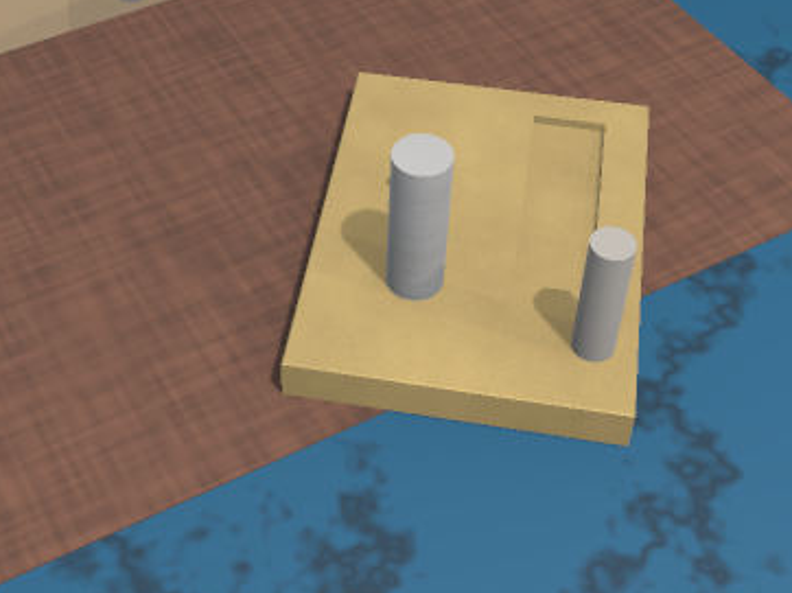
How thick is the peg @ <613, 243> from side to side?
1.2 cm
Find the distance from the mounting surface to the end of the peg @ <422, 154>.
4.9 cm
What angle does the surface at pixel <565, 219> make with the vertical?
90°
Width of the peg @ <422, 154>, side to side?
1.7 cm
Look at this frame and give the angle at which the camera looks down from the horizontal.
48°
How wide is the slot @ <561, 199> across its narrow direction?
2.3 cm
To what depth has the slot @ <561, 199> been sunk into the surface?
0.3 cm
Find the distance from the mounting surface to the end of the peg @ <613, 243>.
4.1 cm
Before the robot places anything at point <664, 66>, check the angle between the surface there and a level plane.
0°
